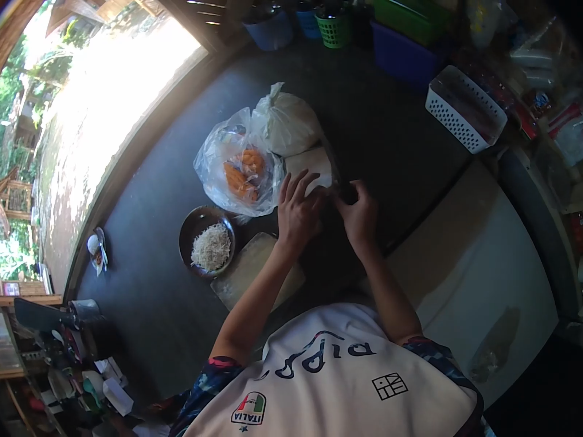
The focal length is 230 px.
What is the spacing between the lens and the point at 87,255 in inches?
29.27

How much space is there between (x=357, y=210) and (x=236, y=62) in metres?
0.681

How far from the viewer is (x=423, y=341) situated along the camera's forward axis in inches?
12.88

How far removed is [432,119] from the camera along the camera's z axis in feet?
1.476

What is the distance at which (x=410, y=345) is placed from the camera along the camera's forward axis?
12.67 inches

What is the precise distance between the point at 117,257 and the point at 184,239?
1.399ft

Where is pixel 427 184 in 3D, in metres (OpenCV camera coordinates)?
(0.310, -0.078, 0.437)

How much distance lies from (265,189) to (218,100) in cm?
38.5

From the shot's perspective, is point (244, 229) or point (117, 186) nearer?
point (244, 229)

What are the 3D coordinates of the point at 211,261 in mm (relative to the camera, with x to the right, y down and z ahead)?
(-200, 108, 532)

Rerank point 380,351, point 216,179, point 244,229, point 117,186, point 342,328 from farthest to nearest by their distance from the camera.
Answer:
point 117,186, point 244,229, point 216,179, point 342,328, point 380,351

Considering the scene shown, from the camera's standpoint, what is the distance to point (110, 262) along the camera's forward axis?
27.98 inches

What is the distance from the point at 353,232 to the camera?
0.421m

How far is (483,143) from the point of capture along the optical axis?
35.0cm

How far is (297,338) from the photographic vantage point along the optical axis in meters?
0.378

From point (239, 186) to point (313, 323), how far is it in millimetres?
354

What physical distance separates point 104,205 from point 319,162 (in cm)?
88.6

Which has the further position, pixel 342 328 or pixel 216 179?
pixel 216 179

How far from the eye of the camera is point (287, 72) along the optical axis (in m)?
0.577

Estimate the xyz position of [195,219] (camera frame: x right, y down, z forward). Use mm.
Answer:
(-259, 1, 568)

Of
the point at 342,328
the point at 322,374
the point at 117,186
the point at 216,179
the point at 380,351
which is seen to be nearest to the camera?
the point at 322,374

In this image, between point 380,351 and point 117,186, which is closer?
point 380,351

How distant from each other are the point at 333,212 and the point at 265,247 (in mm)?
175
